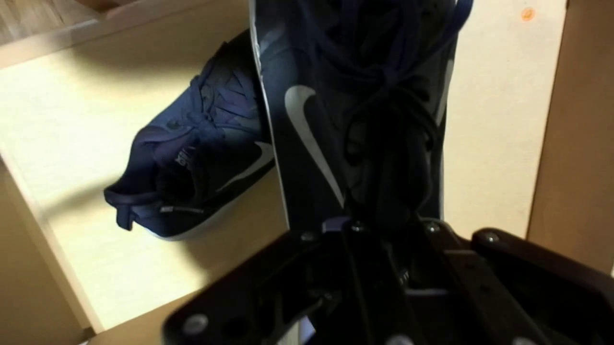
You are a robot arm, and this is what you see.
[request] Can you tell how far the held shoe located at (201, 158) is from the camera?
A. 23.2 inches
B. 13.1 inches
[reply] B
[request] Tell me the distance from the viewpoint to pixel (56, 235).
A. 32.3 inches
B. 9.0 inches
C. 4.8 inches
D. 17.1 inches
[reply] D
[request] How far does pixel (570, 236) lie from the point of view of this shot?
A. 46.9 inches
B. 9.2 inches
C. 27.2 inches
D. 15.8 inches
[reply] D
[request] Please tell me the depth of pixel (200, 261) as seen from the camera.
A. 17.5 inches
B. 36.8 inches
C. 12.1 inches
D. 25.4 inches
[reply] A
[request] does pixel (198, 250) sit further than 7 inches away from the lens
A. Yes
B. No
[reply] A
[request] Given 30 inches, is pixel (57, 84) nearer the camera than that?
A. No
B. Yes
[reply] B
